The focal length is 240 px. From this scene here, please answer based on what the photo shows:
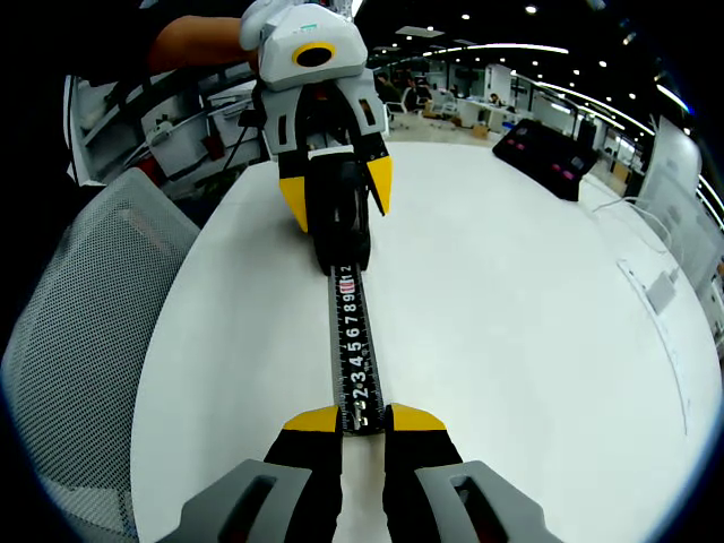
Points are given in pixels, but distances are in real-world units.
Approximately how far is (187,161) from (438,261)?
4.437 ft

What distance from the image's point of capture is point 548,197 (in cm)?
28.9

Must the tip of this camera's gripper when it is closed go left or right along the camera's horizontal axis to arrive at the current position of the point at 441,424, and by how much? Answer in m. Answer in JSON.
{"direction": "right", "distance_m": 0.026}

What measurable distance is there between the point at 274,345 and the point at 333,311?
0.161 feet

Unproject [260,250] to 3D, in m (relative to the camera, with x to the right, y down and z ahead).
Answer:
(-0.109, -0.039, 0.233)

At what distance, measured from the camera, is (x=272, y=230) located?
0.843ft

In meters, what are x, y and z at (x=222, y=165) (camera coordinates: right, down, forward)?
(-0.670, -0.574, 0.876)

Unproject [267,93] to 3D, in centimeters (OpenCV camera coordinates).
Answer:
(-8.0, -16.0, 13.7)

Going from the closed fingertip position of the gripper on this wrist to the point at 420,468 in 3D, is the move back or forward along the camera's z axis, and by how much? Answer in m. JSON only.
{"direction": "back", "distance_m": 0.073}

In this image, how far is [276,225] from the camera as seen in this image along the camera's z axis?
0.263 meters

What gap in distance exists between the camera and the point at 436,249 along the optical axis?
0.212m

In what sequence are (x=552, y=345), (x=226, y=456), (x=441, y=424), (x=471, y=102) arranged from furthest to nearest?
(x=471, y=102)
(x=552, y=345)
(x=226, y=456)
(x=441, y=424)

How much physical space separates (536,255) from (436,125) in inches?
163.33

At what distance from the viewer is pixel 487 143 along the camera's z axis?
102.83 inches

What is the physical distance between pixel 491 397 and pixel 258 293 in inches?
7.61

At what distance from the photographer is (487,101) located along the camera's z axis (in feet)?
9.683

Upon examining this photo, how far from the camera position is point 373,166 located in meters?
0.174

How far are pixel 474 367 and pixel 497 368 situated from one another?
1.7 cm

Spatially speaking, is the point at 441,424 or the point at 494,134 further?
the point at 494,134

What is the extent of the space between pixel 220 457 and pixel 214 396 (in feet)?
0.146

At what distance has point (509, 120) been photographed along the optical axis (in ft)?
8.972

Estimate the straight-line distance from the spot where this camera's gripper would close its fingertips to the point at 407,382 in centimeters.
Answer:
2.5

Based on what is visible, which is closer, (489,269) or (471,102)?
(489,269)

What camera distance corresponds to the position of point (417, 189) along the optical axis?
297mm

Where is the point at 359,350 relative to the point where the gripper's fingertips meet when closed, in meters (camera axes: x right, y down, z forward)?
(-0.007, -0.024, 0.015)

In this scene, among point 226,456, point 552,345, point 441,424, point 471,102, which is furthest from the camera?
point 471,102
